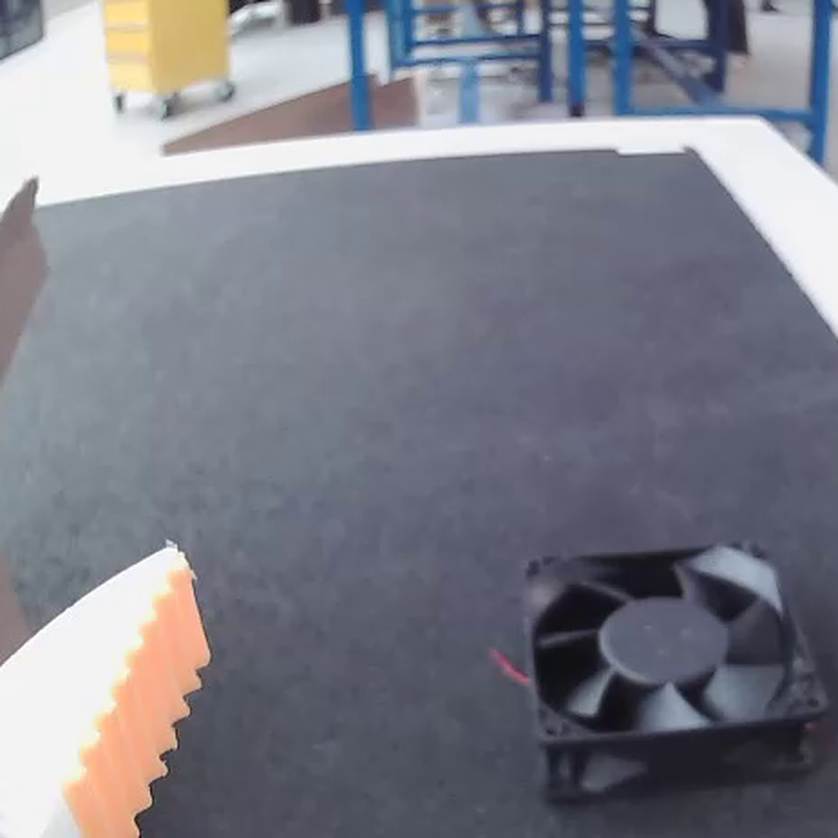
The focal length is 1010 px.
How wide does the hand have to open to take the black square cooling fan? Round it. I'd say 9 cm.
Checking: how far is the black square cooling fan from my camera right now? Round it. The depth is 32 cm.
